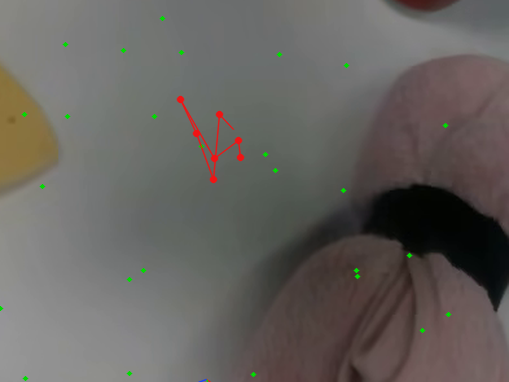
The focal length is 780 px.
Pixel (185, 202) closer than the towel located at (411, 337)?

Nope

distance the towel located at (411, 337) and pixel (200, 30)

Around 16.1 centimeters

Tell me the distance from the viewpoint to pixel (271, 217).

Around 32.4 centimeters

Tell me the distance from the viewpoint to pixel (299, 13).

Around 35.5 centimeters

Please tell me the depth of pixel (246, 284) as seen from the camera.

Around 31.3 centimeters

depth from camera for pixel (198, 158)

Around 31.7 centimeters

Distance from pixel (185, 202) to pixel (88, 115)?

Around 4.9 centimeters

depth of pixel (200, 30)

Around 33.1 centimeters

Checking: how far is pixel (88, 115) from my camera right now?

Around 30.1 centimeters

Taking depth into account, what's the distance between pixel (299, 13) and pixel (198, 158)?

Around 8.9 centimeters

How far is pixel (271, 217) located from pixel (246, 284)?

Around 3.0 centimeters

